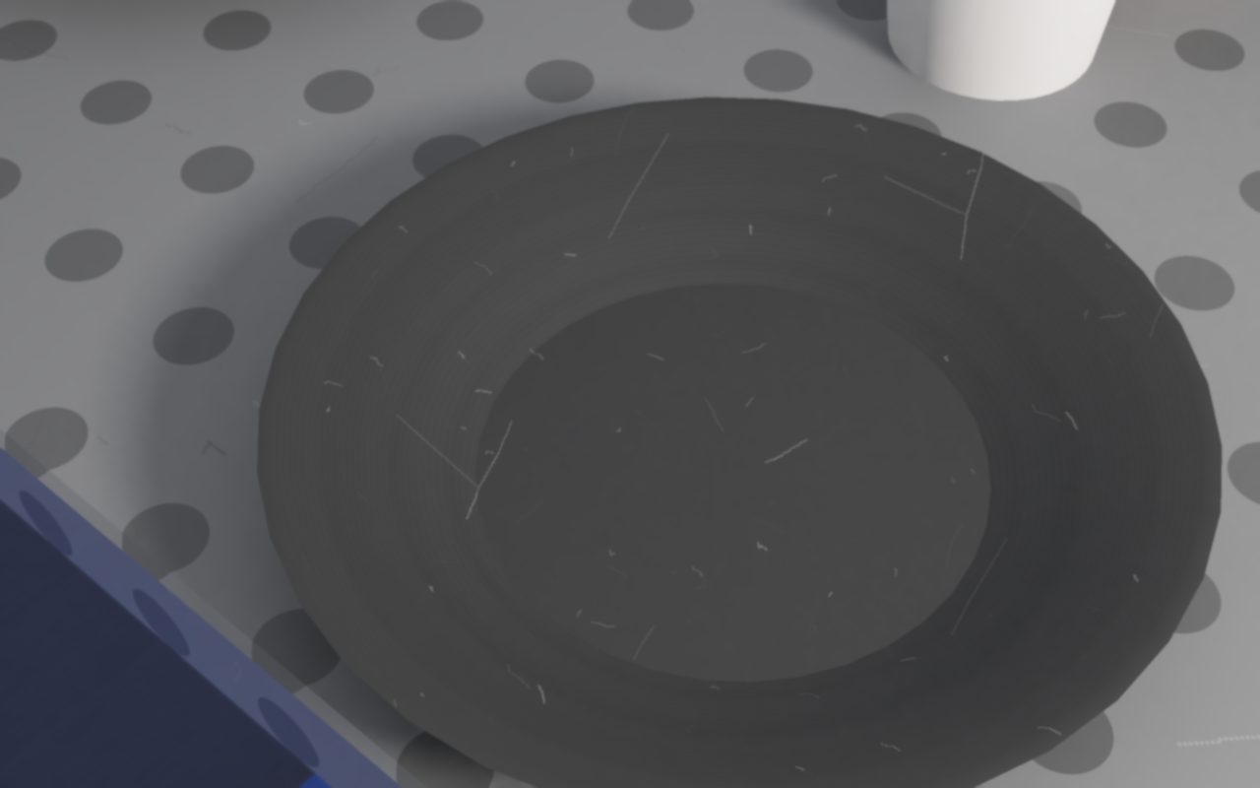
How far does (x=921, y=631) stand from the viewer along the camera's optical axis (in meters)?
0.293

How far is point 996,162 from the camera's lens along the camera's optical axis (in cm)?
34.7

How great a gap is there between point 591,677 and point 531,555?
30mm

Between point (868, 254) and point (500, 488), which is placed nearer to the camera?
point (500, 488)

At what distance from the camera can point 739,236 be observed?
1.160 feet

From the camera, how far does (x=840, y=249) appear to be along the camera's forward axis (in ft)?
1.149

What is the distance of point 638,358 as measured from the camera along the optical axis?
1.107 feet

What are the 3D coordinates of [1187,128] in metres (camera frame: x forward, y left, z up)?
(0.388, -0.125, 0.059)

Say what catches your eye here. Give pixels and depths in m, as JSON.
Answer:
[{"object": "plate", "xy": [739, 454], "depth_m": 0.321}]

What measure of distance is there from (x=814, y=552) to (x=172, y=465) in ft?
0.396

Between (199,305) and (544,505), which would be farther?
(199,305)

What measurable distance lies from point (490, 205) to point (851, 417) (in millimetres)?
84

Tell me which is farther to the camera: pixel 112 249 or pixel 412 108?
pixel 412 108

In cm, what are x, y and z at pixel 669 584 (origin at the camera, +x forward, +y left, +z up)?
(30.1, -0.7, -3.3)

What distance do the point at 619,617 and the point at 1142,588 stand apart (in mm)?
86

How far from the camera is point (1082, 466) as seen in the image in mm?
308

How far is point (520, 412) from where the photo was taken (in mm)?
328

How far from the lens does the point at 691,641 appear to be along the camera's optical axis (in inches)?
11.55
